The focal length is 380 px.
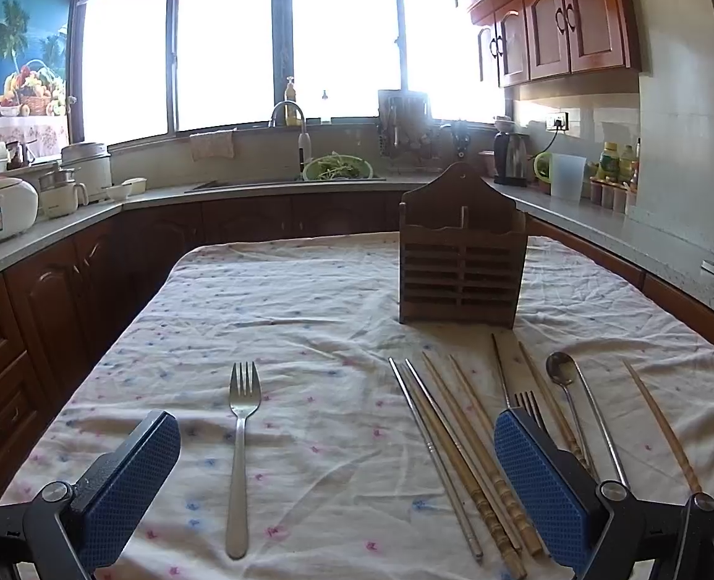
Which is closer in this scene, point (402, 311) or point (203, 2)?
point (402, 311)

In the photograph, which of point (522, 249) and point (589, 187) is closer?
point (522, 249)

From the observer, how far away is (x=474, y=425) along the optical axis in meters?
0.28

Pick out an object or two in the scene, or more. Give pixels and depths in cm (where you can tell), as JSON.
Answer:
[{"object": "wooden slatted utensil holder", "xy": [458, 273], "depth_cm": 41.9}, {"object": "separate steel fork", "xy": [240, 452], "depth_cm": 24.8}, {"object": "white flowered cloth", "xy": [304, 317], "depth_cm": 45.9}, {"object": "sink", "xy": [290, 181]}]

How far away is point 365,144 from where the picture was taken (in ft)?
5.99

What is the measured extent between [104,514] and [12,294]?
3.453 feet

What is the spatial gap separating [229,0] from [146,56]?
58.8cm

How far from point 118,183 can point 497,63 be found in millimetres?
2096

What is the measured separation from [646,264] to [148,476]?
77.7 centimetres

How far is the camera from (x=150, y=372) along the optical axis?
1.112ft

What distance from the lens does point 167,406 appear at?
0.29m

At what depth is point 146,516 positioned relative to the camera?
184mm

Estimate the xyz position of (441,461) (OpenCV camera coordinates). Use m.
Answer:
(0.061, 0.120, 0.246)

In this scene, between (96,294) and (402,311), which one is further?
(96,294)

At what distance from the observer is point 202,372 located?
34.2 cm

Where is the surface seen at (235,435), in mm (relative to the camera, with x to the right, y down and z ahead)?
(-92, 111, 265)

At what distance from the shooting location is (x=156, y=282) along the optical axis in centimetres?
144.2

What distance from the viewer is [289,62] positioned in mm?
1814
